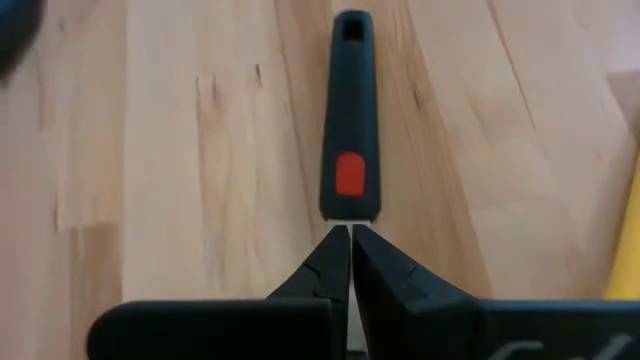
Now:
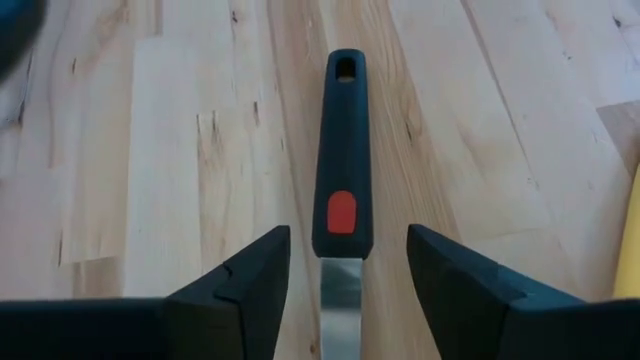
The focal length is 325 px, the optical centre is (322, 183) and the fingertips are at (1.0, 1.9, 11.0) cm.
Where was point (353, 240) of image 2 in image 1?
[361, 202]
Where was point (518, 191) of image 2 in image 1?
[525, 159]
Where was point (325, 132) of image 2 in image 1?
[332, 93]
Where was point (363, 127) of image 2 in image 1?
[371, 88]
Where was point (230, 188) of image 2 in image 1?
[232, 151]
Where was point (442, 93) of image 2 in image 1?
[450, 57]
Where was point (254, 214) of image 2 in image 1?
[257, 177]
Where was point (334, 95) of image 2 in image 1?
[341, 57]
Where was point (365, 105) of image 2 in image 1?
[373, 68]
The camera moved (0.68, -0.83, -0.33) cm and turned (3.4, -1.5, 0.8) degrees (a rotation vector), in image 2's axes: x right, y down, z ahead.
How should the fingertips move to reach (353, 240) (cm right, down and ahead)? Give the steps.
In image 1: (361, 202)
Lens distortion: small
Corrected for the turn = (361, 202) rotated by (-3.4, 1.5, -0.8) degrees = (370, 221)
Parallax in y = 221 - 240 = -19 px
Pixels from centre = 221 - 183 = 38 px
Depth = (focal length × move down - pixels from centre × move ahead) / parallax = (325 × (-0.83) - 38 × (-0.33)) / (-19) = (-269.75 - (-12.54)) / (-19) = -257.21 / (-19) = 13.5 cm
Right of the camera = (x - centre x) × depth / focal length = (353 - 322) × 13.5 / 325 = 1.3 cm
Down from the camera = (y - centre y) × depth / focal length = (240 - 183) × 13.5 / 325 = 2.4 cm
From the fingertips = (right, down, depth) - fingertips = (1.3, 2.4, 13.5) - (1.0, 1.9, 11.0) = (0.3, 0.5, 2.5) cm
Between the fingers? no
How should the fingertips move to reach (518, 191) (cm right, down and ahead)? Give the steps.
In image 1: (525, 159)
Lens distortion: small
Corrected for the turn = (525, 159) rotated by (-3.4, 1.5, -0.8) degrees = (536, 175)
Parallax in x = 536 - 518 = 18 px
Pixels from centre = 536 - 322 = 214 px
Depth = (focal length × move right - pixels from centre × move ahead) / parallax = (325 × 0.68 - 214 × (-0.33)) / 18 = (221 - (-70.62)) / 18 = 291.62 / 18 = 16.2 cm
Right of the camera = (x - centre x) × depth / focal length = (518 - 322) × 16.2 / 325 = 9.8 cm
Down from the camera = (y - centre y) × depth / focal length = (191 - 183) × 16.2 / 325 = 0.4 cm
From the fingertips = (right, down, depth) - fingertips = (9.8, 0.4, 16.2) - (1.0, 1.9, 11.0) = (8.8, -1.5, 5.2) cm
Between the fingers? no
